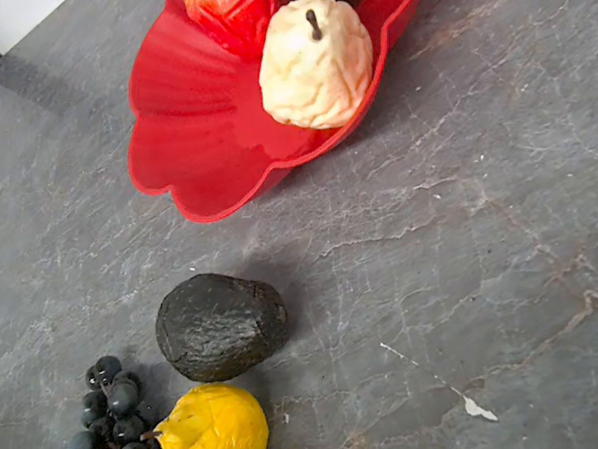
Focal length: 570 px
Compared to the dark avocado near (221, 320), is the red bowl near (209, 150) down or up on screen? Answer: Up.
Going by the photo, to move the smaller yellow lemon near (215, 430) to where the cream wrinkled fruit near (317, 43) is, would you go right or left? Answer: Right.
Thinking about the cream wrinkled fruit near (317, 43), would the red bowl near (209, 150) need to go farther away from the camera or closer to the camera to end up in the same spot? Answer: Closer.
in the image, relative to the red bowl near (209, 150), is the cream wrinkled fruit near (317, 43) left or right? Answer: Right.
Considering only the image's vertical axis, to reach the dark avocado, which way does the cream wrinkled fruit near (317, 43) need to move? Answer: Down.
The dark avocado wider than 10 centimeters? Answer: No.
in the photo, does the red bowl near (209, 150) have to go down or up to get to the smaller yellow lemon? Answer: Down.
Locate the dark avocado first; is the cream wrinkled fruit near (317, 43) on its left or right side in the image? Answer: Right.
